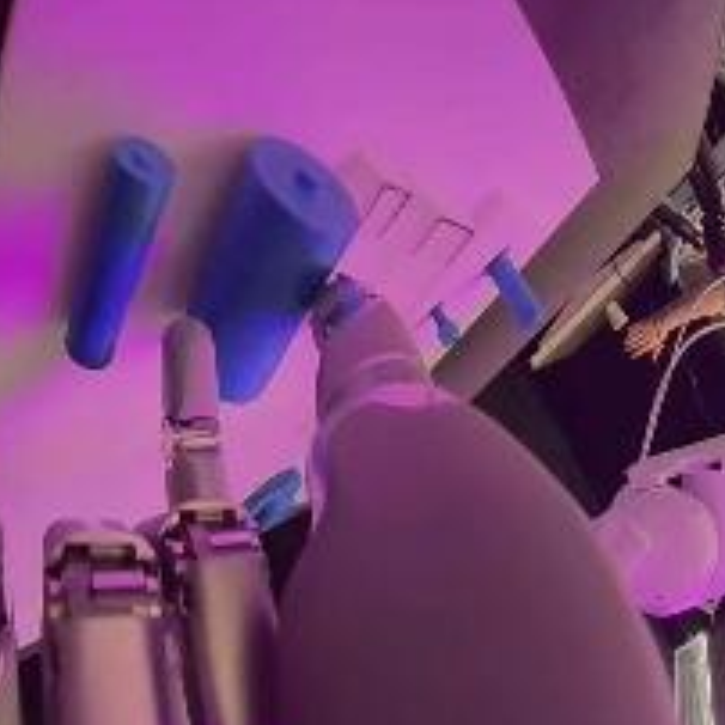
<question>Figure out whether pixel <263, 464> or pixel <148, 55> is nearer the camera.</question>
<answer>Pixel <148, 55></answer>
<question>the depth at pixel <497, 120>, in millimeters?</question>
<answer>Approx. 194 millimeters</answer>
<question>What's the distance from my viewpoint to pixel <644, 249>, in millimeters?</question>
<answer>Approx. 1547 millimeters</answer>
